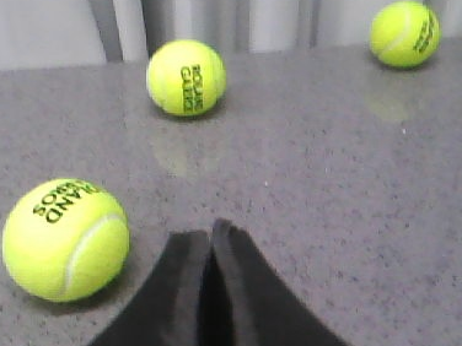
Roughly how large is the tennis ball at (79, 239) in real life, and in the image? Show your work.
Physical size ≈ 6.7 cm
Edges: (3, 239), (128, 239)
Size in pixels = 128 - 3 = 125 px
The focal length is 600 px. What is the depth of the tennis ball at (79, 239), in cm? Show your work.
Distance from the camera = focal length * physical size / size in pixels = 600 * 6.7 / 125 = 32.2 cm
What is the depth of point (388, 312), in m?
0.334
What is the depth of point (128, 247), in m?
0.355
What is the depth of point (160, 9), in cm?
65.5
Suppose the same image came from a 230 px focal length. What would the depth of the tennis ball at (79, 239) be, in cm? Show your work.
Distance from the camera = focal length * physical size / size in pixels = 230 * 6.7 / 125 = 12.3 cm
